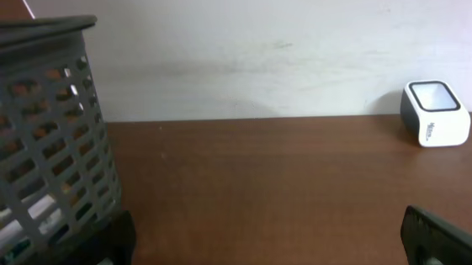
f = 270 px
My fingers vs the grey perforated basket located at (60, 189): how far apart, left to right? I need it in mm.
222 mm to the left
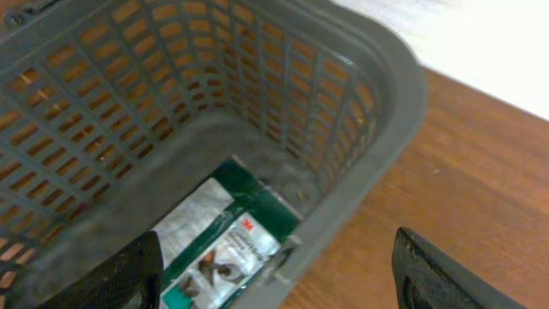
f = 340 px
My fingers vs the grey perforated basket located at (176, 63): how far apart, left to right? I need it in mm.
125 mm to the left
